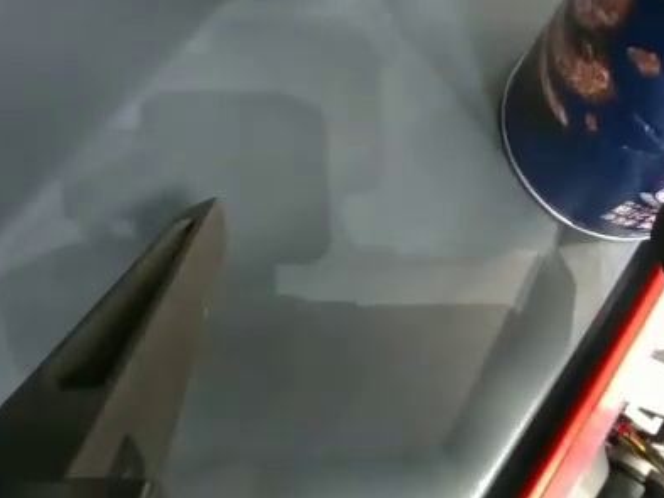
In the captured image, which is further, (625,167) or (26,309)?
(26,309)

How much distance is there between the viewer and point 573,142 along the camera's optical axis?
0.120 metres

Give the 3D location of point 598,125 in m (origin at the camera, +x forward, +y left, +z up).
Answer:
(0.109, -0.055, 0.026)

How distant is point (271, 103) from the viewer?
164 millimetres

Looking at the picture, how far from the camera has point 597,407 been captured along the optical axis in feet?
0.471

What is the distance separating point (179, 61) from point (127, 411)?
0.377ft

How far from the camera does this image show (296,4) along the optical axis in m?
0.170

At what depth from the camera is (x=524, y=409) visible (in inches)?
5.54

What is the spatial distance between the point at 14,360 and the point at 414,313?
10.3 cm

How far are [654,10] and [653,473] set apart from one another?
94.3cm

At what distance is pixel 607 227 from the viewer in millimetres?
141

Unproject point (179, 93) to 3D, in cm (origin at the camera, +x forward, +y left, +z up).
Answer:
(16.6, 4.3, 4.5)

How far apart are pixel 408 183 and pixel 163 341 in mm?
84

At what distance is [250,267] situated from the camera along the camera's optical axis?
6.05 inches

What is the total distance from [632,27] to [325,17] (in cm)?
10.2

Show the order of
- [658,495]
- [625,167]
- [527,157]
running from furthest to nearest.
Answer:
[658,495] → [527,157] → [625,167]

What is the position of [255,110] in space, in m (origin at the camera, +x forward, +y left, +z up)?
(0.163, 0.021, 0.040)

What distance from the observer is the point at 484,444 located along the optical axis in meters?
0.139

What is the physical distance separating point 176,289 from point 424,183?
0.079 metres

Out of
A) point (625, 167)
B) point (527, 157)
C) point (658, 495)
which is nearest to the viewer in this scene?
point (625, 167)

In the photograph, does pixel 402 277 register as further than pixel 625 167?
Yes

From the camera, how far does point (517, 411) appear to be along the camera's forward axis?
14.1 cm

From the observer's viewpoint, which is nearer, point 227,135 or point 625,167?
point 625,167
